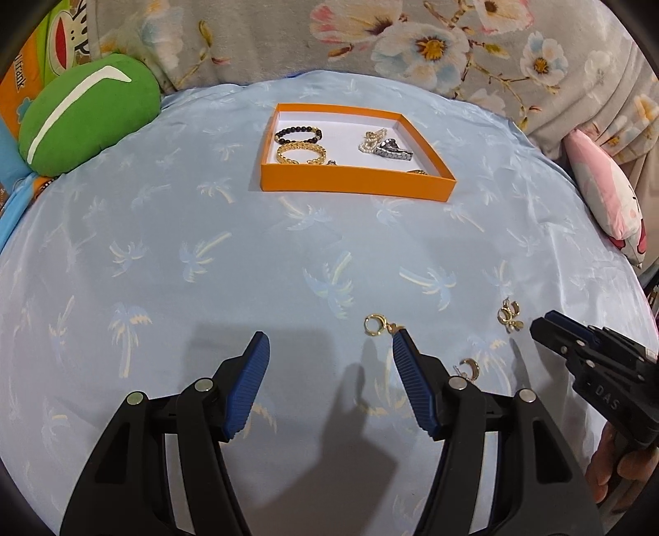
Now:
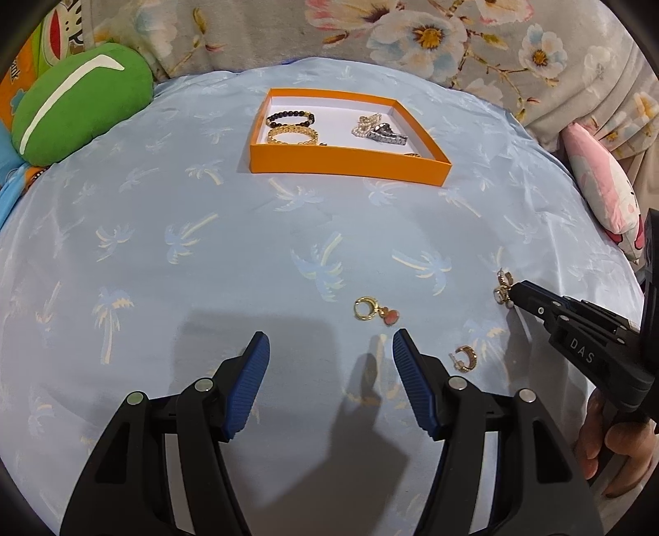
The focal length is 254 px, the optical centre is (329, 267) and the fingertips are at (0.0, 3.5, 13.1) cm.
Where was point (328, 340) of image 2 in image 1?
[336, 354]
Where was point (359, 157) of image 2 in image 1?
[367, 175]
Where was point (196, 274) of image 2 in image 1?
[212, 292]
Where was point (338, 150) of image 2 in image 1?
[346, 169]
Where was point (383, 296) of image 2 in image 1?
[390, 312]
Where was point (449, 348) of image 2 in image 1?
[454, 360]
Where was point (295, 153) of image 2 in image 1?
[305, 172]
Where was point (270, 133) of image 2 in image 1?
[279, 150]
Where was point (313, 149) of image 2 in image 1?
[323, 169]
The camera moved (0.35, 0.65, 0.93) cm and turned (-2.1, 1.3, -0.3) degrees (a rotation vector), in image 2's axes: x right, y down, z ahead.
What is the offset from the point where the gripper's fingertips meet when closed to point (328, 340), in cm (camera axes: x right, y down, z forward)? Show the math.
Same point in image 1: (336, 354)
Lens distortion: small
Without the rotation = (336, 354) rotated by (2.1, -1.3, 0.3) degrees = (330, 344)
Disparity in y = 344 − 340 = 4 px, too small to triangulate
Depth by eye ≈ 14.1 cm
Right of the camera ≈ -0.1 cm
Down from the camera ≈ 4.2 cm
Offset = (right, down, depth) − fingertips = (-0.1, 4.2, 14.1) − (0.0, 3.5, 13.1) = (-0.1, 0.7, 1.0) cm
Between the fingers? maybe
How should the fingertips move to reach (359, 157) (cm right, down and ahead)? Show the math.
Same point in image 1: (367, 175)
Lens distortion: small
Without the rotation = (367, 175) rotated by (2.1, -1.3, 0.3) degrees = (362, 165)
Disparity in y = 165 − 157 = 8 px, too small to triangulate
Depth by eye ≈ 22.4 cm
Right of the camera ≈ 2.9 cm
Down from the camera ≈ -10.5 cm
Offset = (right, down, depth) − fingertips = (2.9, -10.5, 22.4) − (0.0, 3.5, 13.1) = (2.9, -14.0, 9.3) cm
Between the fingers? no
